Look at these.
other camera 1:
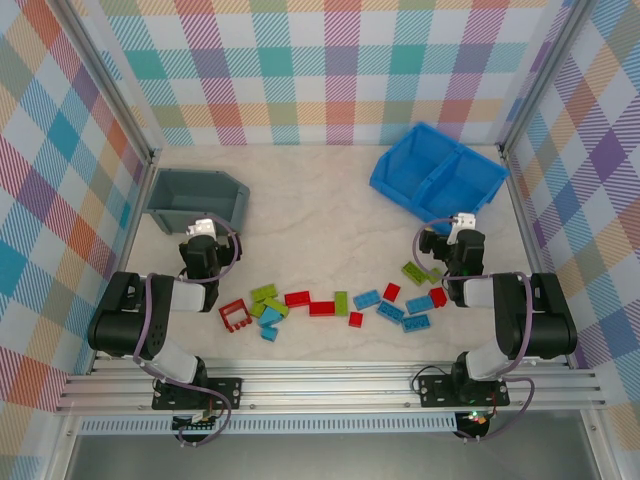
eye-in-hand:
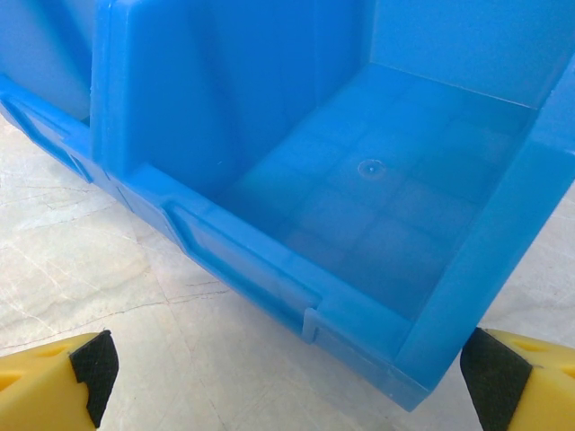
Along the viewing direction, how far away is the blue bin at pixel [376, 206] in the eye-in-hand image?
approx. 20.0 centimetres
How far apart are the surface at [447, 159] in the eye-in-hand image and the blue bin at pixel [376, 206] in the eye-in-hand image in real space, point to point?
approx. 6.0 centimetres
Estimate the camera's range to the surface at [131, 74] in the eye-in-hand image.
approx. 13.5 centimetres
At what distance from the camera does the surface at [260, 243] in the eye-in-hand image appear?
approx. 12.3 centimetres
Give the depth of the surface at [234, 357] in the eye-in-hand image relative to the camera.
approx. 15.6 centimetres
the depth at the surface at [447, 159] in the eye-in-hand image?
approx. 21.7 centimetres
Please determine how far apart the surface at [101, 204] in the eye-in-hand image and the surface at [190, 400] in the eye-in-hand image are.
approx. 13.6 centimetres
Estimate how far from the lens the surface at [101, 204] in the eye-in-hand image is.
approx. 22.1 centimetres
